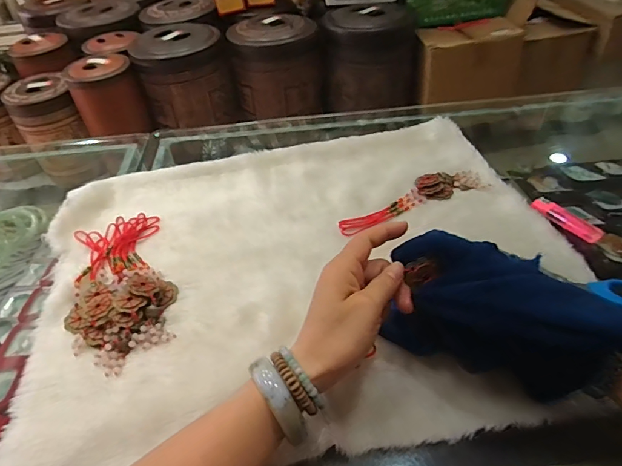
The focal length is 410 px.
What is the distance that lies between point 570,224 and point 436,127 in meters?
0.226

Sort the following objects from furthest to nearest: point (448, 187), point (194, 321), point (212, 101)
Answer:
point (212, 101), point (448, 187), point (194, 321)

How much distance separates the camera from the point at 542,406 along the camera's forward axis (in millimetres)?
340

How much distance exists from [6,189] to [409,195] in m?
2.117

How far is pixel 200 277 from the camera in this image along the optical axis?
0.454 metres

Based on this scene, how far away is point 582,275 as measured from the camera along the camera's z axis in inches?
17.17

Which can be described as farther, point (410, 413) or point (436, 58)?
point (436, 58)

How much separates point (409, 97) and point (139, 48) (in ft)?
3.768

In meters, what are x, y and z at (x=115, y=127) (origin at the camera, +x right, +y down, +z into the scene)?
(-0.802, -0.432, 1.688)

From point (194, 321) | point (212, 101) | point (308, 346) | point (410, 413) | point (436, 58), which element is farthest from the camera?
point (212, 101)

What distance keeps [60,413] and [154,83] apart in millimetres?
1566

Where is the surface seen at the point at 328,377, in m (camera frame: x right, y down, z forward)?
(0.012, 0.103, 0.295)

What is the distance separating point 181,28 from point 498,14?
52.33 inches

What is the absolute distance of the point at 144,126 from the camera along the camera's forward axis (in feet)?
5.721

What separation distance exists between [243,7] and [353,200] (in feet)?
5.578

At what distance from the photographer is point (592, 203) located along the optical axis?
691 millimetres

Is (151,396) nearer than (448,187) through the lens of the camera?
Yes

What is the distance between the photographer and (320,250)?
0.464 metres

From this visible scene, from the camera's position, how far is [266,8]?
188.6cm

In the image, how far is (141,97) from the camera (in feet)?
5.623

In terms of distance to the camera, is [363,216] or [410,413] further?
[363,216]

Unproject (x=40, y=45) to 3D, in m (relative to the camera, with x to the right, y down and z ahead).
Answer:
(-1.216, -0.842, 1.839)

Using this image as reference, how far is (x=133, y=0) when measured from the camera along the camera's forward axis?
6.694 feet
